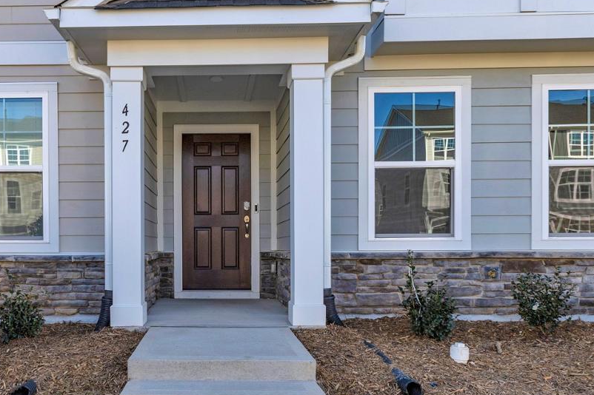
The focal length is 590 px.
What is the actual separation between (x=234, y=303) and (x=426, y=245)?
210cm

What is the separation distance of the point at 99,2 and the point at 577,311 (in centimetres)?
544

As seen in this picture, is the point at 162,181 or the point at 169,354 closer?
the point at 169,354

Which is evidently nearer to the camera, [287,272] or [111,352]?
[111,352]

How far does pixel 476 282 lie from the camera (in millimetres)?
6364

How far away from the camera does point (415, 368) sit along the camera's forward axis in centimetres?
427

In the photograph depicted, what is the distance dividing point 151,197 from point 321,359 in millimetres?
2941

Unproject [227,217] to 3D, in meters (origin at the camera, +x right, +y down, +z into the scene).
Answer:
(-0.89, 0.26, 7.30)

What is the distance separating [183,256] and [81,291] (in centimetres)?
164

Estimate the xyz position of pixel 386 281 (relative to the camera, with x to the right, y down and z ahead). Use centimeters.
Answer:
(89, 89, 623)

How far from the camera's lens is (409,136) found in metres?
6.45

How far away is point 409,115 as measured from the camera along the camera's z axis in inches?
254

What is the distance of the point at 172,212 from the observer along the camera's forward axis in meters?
7.11

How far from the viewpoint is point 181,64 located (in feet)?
16.8

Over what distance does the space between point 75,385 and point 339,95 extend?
160 inches

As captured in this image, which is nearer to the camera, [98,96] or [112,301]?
[112,301]

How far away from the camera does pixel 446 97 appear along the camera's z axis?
6512 mm

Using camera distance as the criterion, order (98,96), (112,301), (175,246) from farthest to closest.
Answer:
(175,246)
(98,96)
(112,301)

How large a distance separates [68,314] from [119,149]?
76.7 inches

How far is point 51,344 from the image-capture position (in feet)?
14.4

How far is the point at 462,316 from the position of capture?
628 cm

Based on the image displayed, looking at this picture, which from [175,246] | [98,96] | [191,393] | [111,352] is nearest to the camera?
[191,393]

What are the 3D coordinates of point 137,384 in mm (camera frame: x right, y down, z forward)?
(-984, 1154, 3419)
